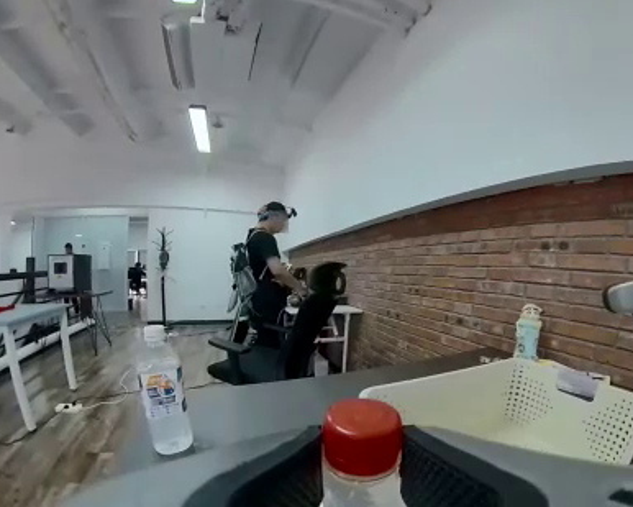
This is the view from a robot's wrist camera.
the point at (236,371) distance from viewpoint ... 1.21 m
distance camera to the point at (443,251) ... 1.21 m
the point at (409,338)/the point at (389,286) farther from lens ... the point at (389,286)
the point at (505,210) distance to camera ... 0.89 m
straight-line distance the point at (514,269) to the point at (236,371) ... 1.42 m
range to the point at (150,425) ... 0.28 m
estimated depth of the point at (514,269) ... 0.82 m
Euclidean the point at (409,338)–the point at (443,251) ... 0.57 m
